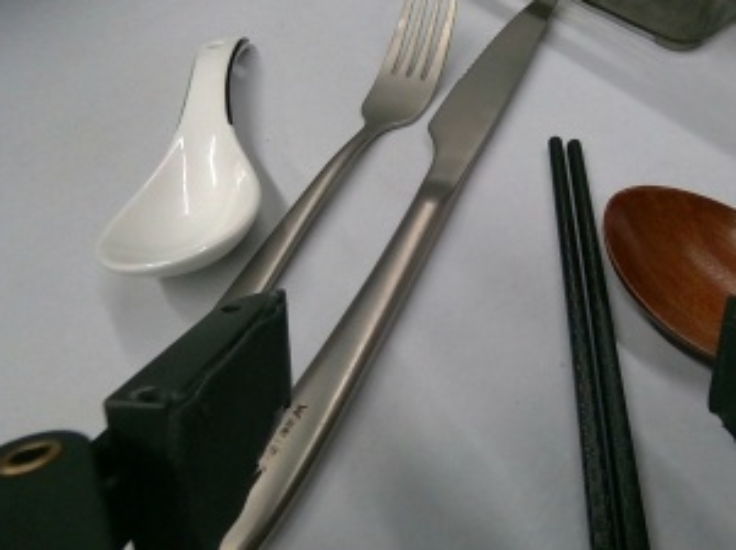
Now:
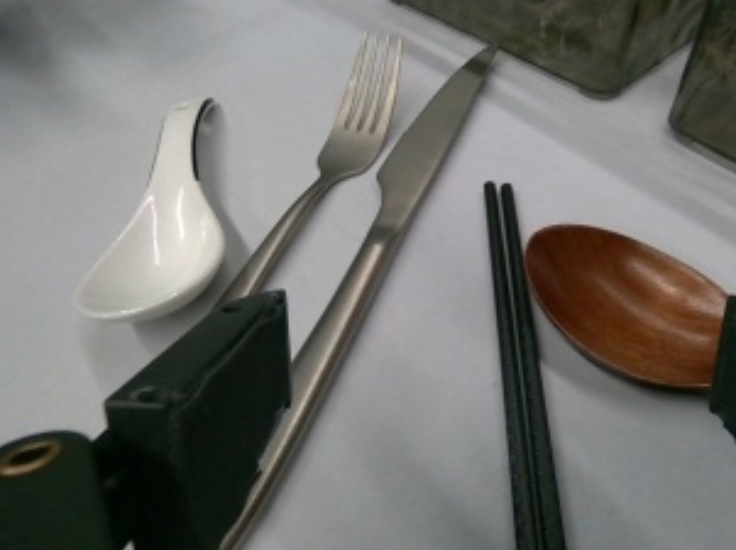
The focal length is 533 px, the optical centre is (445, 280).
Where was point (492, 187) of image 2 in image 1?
[558, 143]
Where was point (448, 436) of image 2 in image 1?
[510, 421]
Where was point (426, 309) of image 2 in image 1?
[484, 276]
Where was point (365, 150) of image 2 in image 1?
[415, 98]
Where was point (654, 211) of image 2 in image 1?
out of view
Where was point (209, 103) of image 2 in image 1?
[243, 43]
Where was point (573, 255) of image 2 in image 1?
[659, 222]
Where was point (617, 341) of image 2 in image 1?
[708, 322]
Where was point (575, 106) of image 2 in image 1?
[651, 57]
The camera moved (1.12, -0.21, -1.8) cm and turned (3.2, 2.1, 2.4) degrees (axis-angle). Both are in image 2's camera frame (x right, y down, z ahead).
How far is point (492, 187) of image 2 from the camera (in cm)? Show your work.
Match in image 1: (558, 143)
Lens distortion: small
Corrected for the turn = (558, 143) rotated by (-3.2, -2.1, -2.4) degrees = (531, 171)
Shift in x = 531 - 492 = 39 px
Pixels from centre = 531 - 445 = 86 px
Depth = (focal length · move right - pixels from centre · move ahead) / shift = (533 · 1.12 - 86 · (-1.8)) / 39 = (596.96 - (-154.8)) / 39 = 751.76 / 39 = 19.3 cm
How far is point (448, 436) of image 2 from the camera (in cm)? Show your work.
Match in image 1: (510, 421)
Lens distortion: small
Corrected for the turn = (510, 421) rotated by (-3.2, -2.1, -2.4) degrees = (498, 450)
Shift in x = 498 - 448 = 50 px
Pixels from centre = 498 - 445 = 53 px
Depth = (focal length · move right - pixels from centre · move ahead) / shift = (533 · 1.12 - 53 · (-1.8)) / 50 = (596.96 - (-95.4)) / 50 = 692.36 / 50 = 13.8 cm
